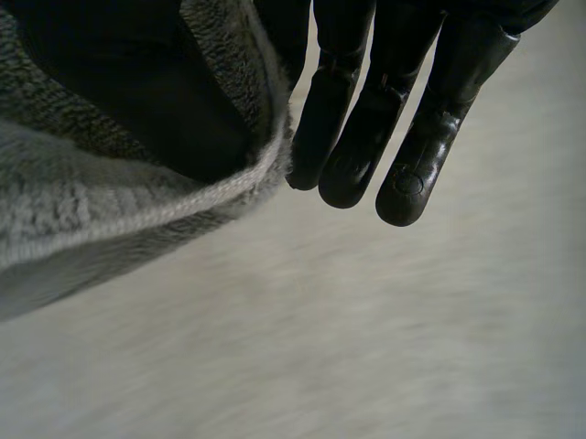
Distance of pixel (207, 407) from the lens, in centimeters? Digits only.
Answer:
55.3
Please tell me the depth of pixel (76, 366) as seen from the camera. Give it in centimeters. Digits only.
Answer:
50.1
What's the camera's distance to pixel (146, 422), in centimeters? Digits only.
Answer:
52.2
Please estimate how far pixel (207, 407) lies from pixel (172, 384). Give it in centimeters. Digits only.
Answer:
6.8
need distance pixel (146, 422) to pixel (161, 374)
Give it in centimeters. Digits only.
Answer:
6.9
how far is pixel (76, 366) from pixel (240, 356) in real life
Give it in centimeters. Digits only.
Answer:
23.1
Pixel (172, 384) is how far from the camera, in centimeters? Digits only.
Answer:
53.3
